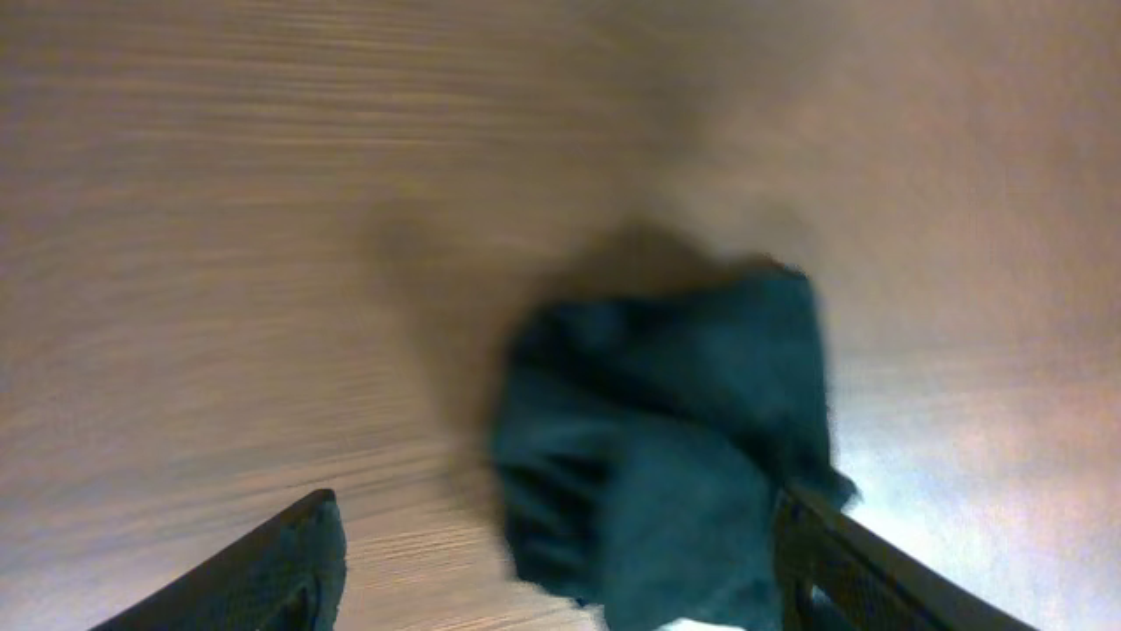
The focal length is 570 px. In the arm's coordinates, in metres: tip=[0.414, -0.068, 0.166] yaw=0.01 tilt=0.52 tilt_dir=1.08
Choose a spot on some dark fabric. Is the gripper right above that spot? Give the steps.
Dark fabric: at (659, 426)
Going straight down, the gripper lands at: (457, 387)
Gap right in the picture ≈ 0.082 m
Gap up in the picture ≈ -0.014 m
Picture right, in the arm's axes = (cos(yaw), sin(yaw)) = (cos(0.01), sin(0.01)) = (1.000, 0.010)
Picture up, in the arm's axes = (-sin(yaw), cos(yaw)) = (-0.010, 1.000)
Move = gap right × picture right + gap up × picture up = 0.082 × (1.000, 0.010) + (-0.014) × (-0.010, 1.000) = (0.082, -0.013) m
Target = tip + move = (0.414, -0.068) + (0.082, -0.013) = (0.496, -0.081) m
Distance to move = √(0.082² + (-0.013)²) = 0.083 m
Lined up (within 0.02 m)? 0.083 ≥ 0.02, so no
